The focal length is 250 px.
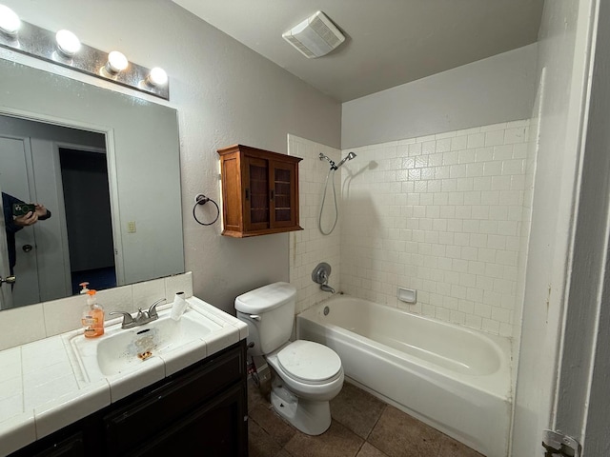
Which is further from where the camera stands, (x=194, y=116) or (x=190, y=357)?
(x=194, y=116)

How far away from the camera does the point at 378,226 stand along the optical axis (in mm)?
2395

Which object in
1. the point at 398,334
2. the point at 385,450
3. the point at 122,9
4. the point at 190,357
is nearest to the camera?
the point at 190,357

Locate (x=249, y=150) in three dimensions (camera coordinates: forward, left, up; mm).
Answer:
(1492, 337, 470)

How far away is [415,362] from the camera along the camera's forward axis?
1.55 m

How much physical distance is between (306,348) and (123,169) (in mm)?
1485

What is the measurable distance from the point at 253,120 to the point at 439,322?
2201 mm

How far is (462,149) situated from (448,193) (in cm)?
35

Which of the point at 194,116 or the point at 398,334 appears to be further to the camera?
the point at 398,334

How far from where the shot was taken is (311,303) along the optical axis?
2332 mm

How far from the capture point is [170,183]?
137cm

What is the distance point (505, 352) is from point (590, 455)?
64.6 inches

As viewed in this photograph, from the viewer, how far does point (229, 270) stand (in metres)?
1.67

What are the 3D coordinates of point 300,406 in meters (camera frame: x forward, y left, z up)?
(1.53, 0.03, -1.10)

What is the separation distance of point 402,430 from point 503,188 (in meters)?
1.77

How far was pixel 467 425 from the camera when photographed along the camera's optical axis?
1396mm

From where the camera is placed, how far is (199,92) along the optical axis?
147 centimetres

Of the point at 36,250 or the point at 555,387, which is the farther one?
the point at 36,250

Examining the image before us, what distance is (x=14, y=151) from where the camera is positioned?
96cm

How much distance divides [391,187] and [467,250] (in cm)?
82

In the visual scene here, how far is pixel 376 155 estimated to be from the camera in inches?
92.4

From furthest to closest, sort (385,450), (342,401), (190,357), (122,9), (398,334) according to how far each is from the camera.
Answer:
(398,334), (342,401), (385,450), (122,9), (190,357)

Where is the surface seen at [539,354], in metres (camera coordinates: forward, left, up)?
(0.60, -0.57, -0.31)
